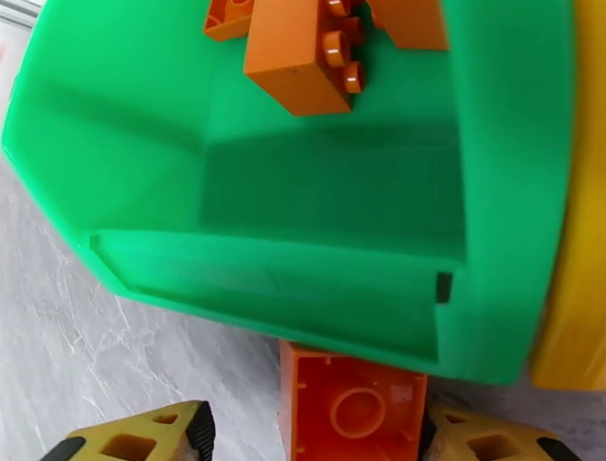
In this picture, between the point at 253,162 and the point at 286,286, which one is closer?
the point at 286,286

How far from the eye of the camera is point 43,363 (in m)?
0.212

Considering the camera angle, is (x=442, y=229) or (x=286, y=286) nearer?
(x=286, y=286)

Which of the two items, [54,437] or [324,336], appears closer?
[324,336]

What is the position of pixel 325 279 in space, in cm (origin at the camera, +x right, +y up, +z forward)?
(0.4, -0.8, 6.2)

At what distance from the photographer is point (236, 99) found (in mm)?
131

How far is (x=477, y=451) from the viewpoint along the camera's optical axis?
0.222 feet

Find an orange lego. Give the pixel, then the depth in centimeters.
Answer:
(351, 411), 7.8 centimeters

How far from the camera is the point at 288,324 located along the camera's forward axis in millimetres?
76

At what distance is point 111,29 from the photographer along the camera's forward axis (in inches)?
3.68

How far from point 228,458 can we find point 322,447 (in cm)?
6.9

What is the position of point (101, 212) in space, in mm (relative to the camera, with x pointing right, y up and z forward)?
(-59, 5, 100)

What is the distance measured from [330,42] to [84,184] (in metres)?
0.077

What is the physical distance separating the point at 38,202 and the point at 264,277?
72 mm

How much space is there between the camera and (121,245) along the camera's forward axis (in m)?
0.090

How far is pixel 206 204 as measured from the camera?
0.133 meters

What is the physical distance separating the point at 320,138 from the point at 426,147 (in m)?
0.033

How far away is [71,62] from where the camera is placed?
84 mm
